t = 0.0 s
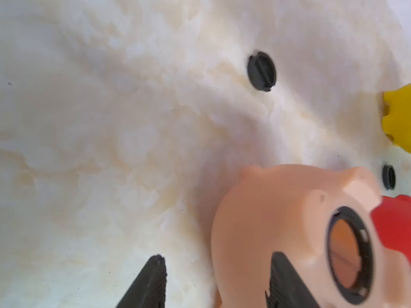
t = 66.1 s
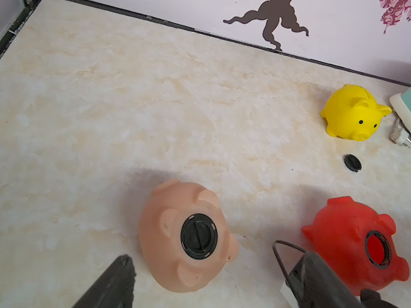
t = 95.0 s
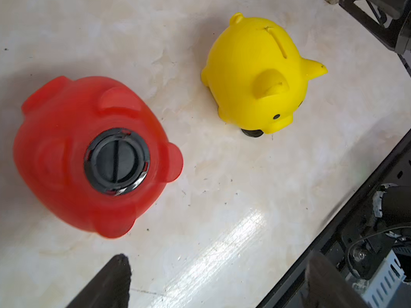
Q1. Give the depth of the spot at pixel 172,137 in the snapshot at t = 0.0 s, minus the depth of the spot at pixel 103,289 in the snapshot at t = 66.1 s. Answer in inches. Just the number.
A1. 4.0

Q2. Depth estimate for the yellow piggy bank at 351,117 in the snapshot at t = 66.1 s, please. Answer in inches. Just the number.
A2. 20.2

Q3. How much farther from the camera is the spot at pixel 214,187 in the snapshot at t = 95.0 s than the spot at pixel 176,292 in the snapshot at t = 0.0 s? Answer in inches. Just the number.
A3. 4.9

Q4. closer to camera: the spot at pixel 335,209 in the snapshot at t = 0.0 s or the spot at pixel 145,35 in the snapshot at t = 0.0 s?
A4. spot at pixel 335,209 in the snapshot at t = 0.0 s

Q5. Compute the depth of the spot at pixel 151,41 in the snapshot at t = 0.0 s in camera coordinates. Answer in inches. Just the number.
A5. 6.8

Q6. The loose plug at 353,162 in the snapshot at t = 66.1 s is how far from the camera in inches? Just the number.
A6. 21.6

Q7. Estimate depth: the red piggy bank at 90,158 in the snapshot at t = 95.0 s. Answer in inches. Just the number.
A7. 7.0

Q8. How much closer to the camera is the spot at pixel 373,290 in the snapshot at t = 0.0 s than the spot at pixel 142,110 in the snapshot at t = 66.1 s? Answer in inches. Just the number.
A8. 13.2

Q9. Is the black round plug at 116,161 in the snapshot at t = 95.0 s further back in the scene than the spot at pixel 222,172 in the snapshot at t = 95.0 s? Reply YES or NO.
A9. NO

